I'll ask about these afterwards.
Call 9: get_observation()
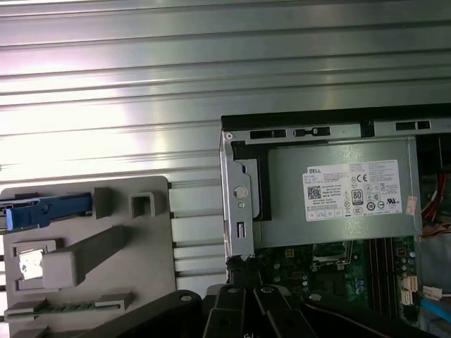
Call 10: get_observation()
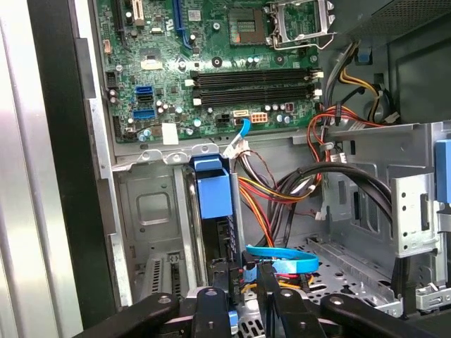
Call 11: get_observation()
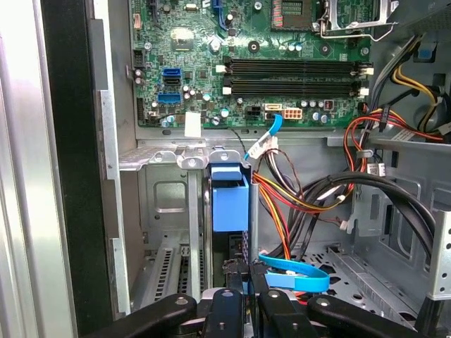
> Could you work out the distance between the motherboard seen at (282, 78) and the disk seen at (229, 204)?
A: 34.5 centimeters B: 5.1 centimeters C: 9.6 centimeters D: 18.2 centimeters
D
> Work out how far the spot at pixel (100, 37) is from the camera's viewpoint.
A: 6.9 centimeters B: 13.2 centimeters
B
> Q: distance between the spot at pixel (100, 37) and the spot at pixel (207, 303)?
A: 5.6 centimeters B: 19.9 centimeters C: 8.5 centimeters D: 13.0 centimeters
D
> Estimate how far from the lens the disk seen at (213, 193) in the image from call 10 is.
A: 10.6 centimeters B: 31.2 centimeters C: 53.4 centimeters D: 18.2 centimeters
D
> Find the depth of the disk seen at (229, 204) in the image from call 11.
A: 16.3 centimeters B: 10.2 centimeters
A
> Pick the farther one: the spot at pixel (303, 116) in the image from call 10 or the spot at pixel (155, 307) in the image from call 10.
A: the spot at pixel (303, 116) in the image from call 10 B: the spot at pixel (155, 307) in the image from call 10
A
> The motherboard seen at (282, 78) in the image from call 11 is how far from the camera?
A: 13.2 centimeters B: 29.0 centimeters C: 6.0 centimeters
B
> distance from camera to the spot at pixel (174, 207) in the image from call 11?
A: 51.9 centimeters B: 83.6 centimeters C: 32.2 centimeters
C
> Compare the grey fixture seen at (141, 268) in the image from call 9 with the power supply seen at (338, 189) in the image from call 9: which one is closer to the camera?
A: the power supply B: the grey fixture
A
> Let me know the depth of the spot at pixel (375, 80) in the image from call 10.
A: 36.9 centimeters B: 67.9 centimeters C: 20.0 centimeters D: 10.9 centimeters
A
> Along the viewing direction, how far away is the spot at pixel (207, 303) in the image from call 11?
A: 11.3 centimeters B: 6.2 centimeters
A
